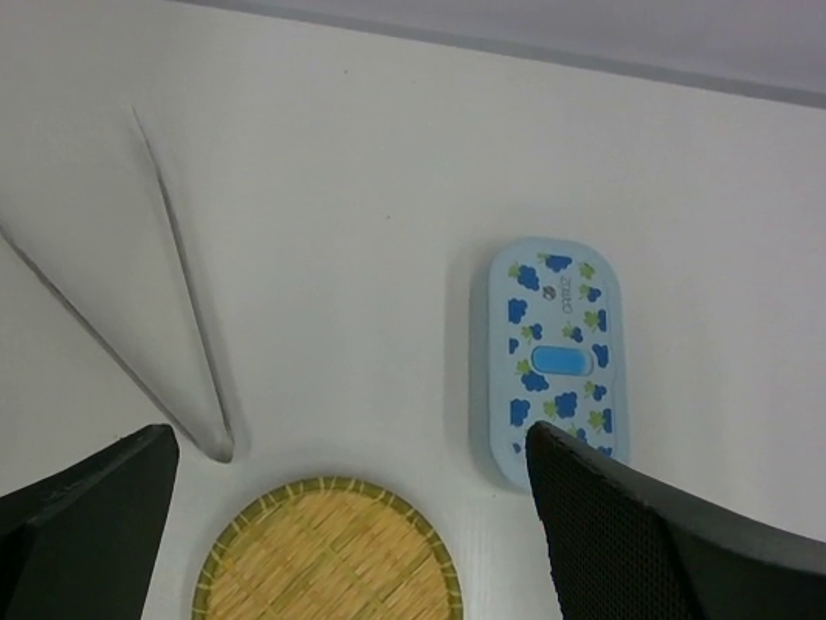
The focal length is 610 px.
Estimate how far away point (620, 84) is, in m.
0.56
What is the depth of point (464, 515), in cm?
44.2
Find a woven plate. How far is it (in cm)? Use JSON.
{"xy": [329, 599], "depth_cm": 40.9}
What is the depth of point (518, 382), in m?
0.42
